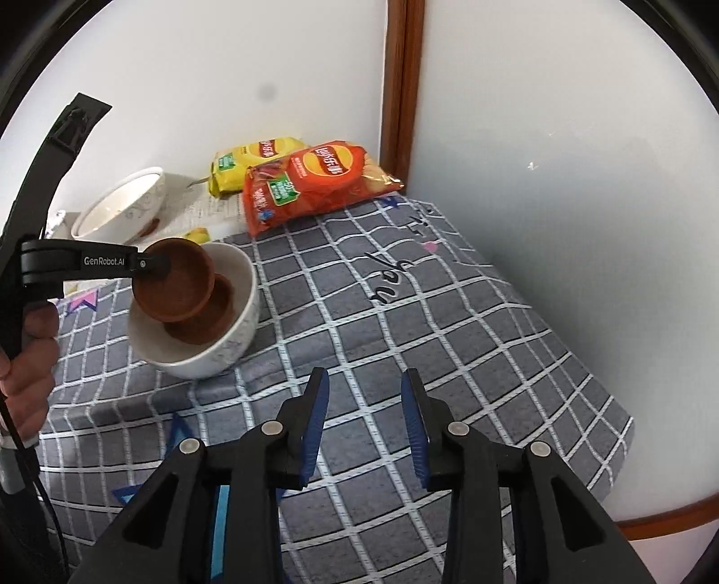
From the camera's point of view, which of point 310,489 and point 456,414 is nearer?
point 310,489

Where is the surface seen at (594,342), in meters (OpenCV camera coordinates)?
(0.297, 0.047, 0.266)

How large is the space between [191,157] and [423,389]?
55.8 centimetres

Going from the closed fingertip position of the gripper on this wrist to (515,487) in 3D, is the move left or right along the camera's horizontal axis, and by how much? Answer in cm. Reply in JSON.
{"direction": "right", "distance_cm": 4.3}

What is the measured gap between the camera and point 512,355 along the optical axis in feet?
0.710

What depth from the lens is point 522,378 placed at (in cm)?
20.3

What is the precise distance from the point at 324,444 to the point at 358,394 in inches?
1.82

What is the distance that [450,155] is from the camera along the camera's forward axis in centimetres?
42.2

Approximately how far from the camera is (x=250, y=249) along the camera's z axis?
29.8cm

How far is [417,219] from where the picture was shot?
0.343m

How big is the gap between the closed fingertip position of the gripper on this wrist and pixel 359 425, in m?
0.076

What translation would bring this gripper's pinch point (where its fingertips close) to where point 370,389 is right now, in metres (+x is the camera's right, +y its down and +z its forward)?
(0.002, 0.027, 0.076)

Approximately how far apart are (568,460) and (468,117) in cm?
46.6

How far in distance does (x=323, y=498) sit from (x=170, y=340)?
17.5 cm

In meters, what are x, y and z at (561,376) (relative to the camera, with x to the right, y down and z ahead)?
(0.202, 0.072, 0.226)

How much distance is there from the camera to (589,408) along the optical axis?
0.199 meters

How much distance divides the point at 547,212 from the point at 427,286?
0.691 ft

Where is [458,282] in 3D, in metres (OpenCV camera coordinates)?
(0.092, -0.024, 0.264)

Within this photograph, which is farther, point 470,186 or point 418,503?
point 470,186

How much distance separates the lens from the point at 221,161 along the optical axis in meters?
0.349

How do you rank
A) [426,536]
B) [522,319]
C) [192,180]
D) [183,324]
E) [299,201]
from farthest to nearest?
[192,180]
[299,201]
[522,319]
[183,324]
[426,536]

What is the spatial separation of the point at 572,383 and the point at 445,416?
0.245m

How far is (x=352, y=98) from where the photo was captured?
17.43 inches

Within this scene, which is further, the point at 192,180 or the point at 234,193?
the point at 192,180

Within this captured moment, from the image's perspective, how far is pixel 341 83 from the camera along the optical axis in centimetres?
40.9

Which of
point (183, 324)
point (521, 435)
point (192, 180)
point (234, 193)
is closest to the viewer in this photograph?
point (521, 435)

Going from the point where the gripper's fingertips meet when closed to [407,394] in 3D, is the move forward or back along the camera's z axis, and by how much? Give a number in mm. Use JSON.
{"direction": "back", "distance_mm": 29}
